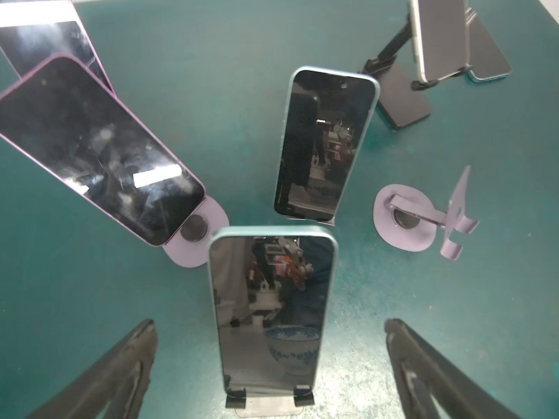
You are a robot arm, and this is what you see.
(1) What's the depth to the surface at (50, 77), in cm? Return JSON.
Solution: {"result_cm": 15.7}
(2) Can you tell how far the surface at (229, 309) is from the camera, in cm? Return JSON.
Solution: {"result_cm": 14.7}
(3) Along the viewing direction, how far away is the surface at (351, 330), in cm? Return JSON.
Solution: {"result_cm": 27.4}
